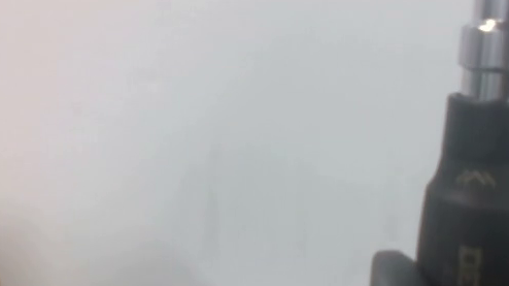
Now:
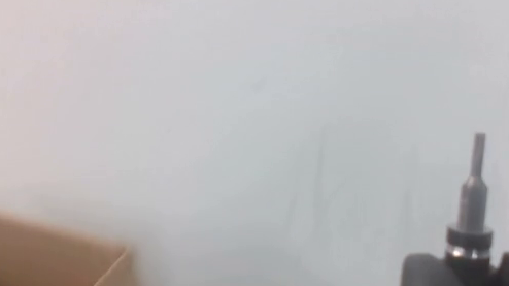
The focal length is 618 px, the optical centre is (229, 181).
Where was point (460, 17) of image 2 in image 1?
out of view
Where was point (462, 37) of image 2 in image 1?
[390, 22]
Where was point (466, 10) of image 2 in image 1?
out of view
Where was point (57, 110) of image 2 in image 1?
out of view
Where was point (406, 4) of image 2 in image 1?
out of view
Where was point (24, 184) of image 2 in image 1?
out of view
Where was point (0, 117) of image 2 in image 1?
out of view
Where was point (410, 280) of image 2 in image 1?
on the gripper
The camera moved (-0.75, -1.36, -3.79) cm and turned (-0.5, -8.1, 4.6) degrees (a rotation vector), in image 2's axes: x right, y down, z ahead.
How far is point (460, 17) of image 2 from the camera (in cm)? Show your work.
Match in image 1: out of view, so can't triangulate
Depth ~ 34.2 cm
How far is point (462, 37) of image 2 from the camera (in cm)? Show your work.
Match in image 1: (390, 22)
Lens distortion: small
With the camera's turn undone = (390, 22) rotated by (0.5, 8.1, -4.6) degrees = (473, -8)
Disparity in y = -8 - 37 = -45 px
Pixels from centre = -8 - 181 = -189 px
Depth = (focal length * move down - pixels from centre * move ahead) / disparity = (618 * (-1.36) - (-189) * (-3.79)) / (-45) = (-840.48 - 716.31) / (-45) = -1556.79 / (-45) = 34.6 cm
